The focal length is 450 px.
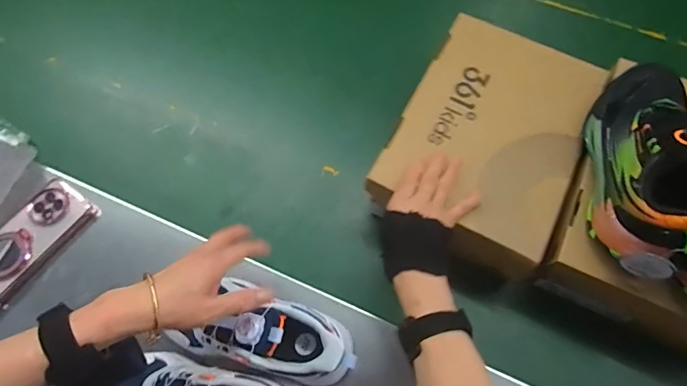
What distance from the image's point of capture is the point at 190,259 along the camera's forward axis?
0.434m

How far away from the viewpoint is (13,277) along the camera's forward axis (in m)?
0.585

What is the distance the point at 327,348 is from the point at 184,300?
0.145 m

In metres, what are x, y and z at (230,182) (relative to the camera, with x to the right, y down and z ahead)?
(-0.160, -0.015, 0.657)

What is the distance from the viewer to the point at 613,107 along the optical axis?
0.495 meters

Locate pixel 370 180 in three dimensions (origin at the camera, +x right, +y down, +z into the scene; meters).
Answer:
(0.032, -0.015, 0.518)

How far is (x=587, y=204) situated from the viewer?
1.624 ft

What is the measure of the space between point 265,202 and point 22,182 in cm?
33.4

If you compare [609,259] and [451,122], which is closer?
[609,259]

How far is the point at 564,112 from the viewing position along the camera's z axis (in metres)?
0.549

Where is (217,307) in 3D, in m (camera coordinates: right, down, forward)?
(-0.111, 0.102, 0.414)

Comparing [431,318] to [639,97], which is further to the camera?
[639,97]

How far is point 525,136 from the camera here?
54.2 cm

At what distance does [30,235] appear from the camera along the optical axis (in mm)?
605

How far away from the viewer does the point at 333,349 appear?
0.450m

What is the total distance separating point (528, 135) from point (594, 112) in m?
0.079

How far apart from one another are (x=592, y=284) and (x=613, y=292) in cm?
2.3

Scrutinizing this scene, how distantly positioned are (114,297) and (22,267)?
0.944 feet

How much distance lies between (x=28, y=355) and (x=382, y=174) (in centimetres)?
35.2

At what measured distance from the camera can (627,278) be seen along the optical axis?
46.1 cm

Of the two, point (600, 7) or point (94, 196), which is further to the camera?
point (600, 7)

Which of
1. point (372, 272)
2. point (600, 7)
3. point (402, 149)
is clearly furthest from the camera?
point (600, 7)

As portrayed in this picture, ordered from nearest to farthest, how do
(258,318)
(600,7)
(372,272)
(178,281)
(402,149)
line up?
(178,281), (258,318), (402,149), (372,272), (600,7)
